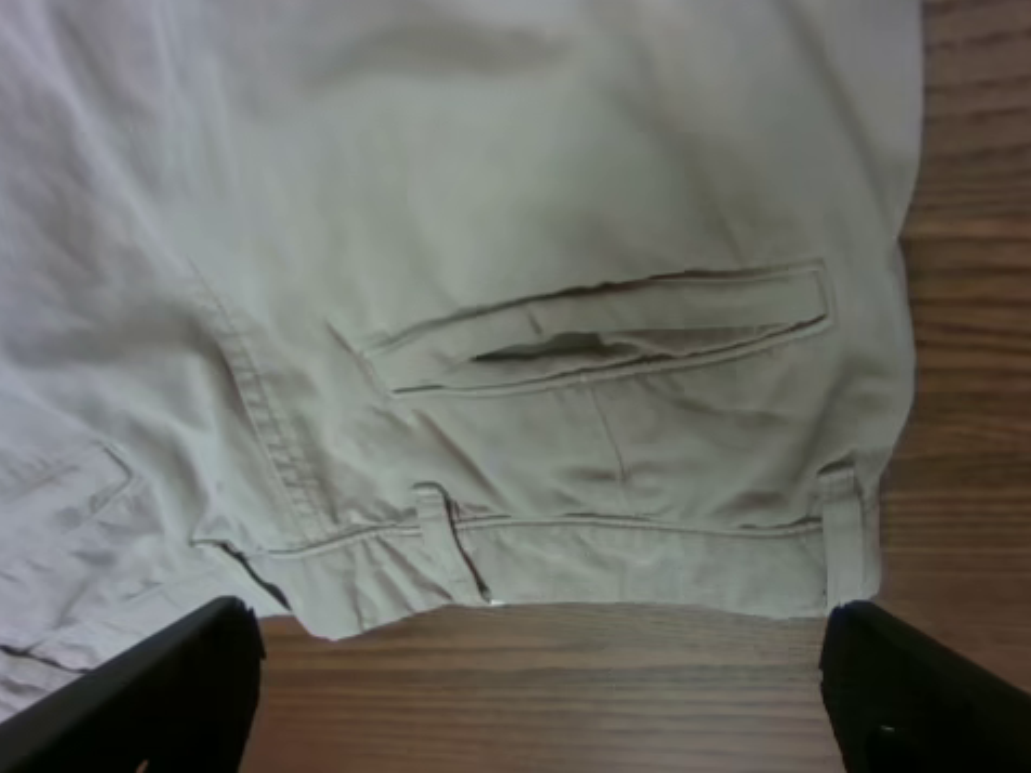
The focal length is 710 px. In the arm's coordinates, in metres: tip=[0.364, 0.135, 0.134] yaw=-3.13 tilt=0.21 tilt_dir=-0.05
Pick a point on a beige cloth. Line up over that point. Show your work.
Beige cloth: pixel (380, 293)
Going straight down, the gripper lands at: (635, 313)
Gap right in the picture ≈ -0.087 m
Gap up in the picture ≈ 0.000 m
Picture right, in the arm's axes = (cos(yaw), sin(yaw)) = (cos(-3.13), sin(-3.13)) = (-1.000, -0.012)
Picture up, in the arm's axes = (-sin(yaw), cos(yaw)) = (0.012, -1.000)
Move = gap right · picture right + gap up · picture up = -0.087 · (-1.000, -0.012) + 0.000 · (0.012, -1.000) = (0.087, 0.001) m
New position = tip + move = (0.364, 0.135) + (0.087, 0.001) = (0.451, 0.136) m
Length of the move = √(0.087² + 0.001²) = 0.087 m
Lined up before moving (within 0.02 m)? 0.087 ≥ 0.02, so no
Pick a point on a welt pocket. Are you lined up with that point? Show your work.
Welt pocket: pixel (687, 319)
Going straight down, the gripper lands at: (635, 313)
Gap right in the picture ≈ 0.016 m
Gap up in the picture ≈ -0.001 m
Picture right, in the arm's axes = (cos(yaw), sin(yaw)) = (cos(-3.13), sin(-3.13)) = (-1.000, -0.012)
Picture up, in the arm's axes = (-sin(yaw), cos(yaw)) = (0.012, -1.000)
Move = gap right · picture right + gap up · picture up = 0.016 · (-1.000, -0.012) + (-0.001) · (0.012, -1.000) = (-0.016, 0.001) m
New position = tip + move = (0.364, 0.135) + (-0.016, 0.001) = (0.348, 0.136) m
Length of the move = √((-0.016)² + 0.001²) = 0.016 m
Lined up (within 0.02 m)? 0.016 < 0.02, so yes
